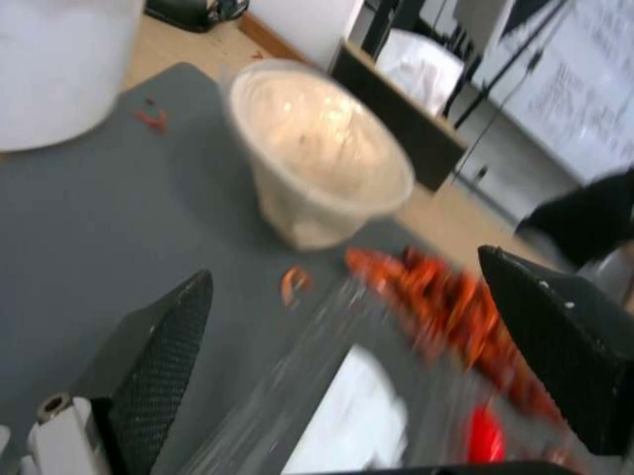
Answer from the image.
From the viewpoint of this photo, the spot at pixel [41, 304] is 0.154 metres away.
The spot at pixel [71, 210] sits 0.189 metres from the camera.
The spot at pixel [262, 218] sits 0.273 metres from the camera.
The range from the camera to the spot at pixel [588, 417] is 0.073 metres.
